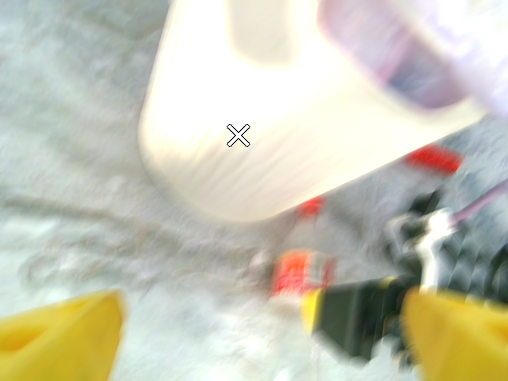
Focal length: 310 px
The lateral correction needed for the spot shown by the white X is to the left.
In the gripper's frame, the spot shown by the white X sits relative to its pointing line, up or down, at 1 centimetre up.
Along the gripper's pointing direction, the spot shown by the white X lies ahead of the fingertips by 15 centimetres.
